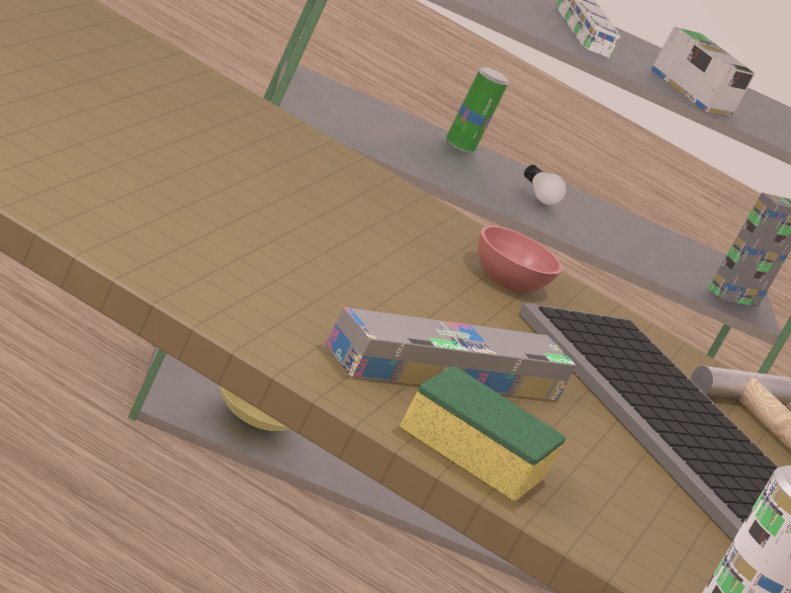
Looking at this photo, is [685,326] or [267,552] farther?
[685,326]

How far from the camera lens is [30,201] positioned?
166.6 cm

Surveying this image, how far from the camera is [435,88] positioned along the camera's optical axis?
5.812 meters

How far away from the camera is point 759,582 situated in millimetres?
1504

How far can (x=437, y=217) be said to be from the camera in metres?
2.034

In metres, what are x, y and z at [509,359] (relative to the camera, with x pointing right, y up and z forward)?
(0.090, -0.050, 1.714)

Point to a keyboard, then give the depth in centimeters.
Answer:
(661, 410), 180.6 centimeters

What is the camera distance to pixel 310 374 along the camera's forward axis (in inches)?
63.52

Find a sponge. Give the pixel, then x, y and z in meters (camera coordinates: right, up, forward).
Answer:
(483, 432), at (0.063, -0.098, 1.569)

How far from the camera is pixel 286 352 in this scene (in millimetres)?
1628

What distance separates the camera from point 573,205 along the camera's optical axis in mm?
3516

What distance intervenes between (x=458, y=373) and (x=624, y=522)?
0.167m

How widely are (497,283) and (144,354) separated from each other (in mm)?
1820

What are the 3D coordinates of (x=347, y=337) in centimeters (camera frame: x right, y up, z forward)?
(-3.6, -3.1, 164.7)

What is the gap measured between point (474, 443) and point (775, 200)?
1.893m

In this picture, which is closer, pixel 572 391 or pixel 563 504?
pixel 563 504

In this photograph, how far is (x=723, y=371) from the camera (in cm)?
192.6

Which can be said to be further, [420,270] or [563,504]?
[420,270]

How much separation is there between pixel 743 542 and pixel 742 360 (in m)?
3.504
